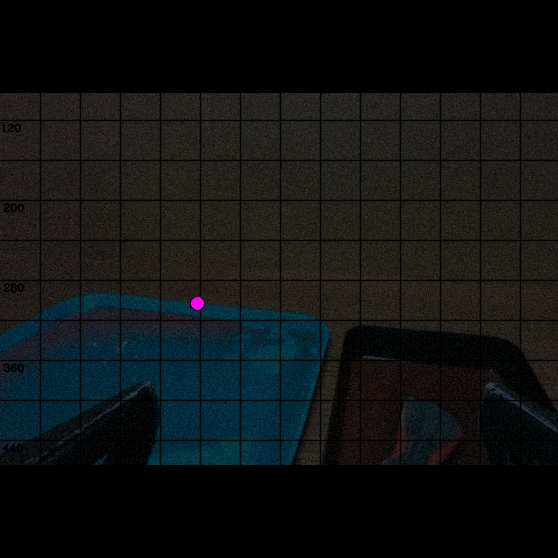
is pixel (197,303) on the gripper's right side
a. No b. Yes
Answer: a
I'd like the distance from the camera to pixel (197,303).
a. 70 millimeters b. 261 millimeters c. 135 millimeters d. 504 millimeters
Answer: d
